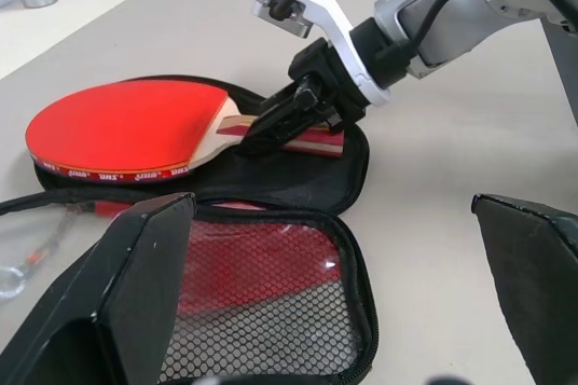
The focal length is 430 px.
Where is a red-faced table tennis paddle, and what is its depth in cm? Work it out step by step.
Pixel: (79, 139)
Opposite edges: (26, 139), (249, 123)
Apparent size = √((249 − 26)² + (139 − 123)²) = 224 px
Actual size ≈ 18.0 cm
Distance = focal length × actual size ÷ apparent size = 430 × 18.0 ÷ 224 = 34.6 cm
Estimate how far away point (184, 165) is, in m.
0.317
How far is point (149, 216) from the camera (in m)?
0.077
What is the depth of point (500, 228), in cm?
9.2
